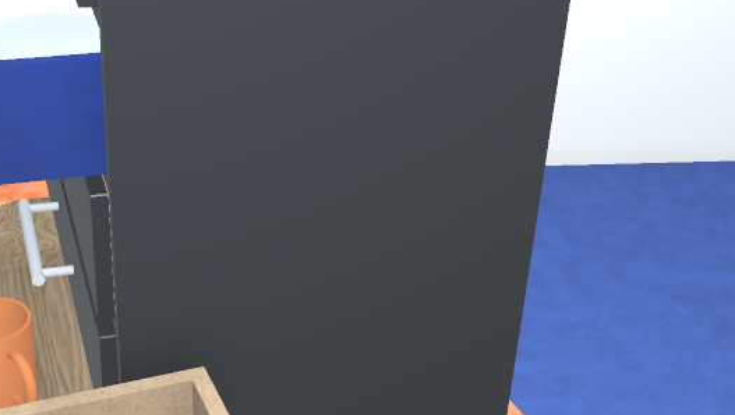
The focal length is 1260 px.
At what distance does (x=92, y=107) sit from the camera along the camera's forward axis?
31.78 inches

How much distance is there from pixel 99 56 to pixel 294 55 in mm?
123

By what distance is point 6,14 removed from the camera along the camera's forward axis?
1035 millimetres

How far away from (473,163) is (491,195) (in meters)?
0.03

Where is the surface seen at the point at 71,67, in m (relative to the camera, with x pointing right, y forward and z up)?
(-0.185, 0.789, 0.088)

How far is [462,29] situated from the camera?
842 millimetres

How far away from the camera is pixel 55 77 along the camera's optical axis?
789 mm

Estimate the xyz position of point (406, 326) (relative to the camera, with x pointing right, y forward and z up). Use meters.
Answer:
(0.030, 0.956, -0.090)

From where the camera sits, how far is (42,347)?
1233mm

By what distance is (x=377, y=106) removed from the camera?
85.1 cm

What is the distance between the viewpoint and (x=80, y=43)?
3.274 ft

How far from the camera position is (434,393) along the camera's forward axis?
1.00 metres

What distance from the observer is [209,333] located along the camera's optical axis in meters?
0.90

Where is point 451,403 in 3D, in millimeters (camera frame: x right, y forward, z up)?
(67, 1011, -157)
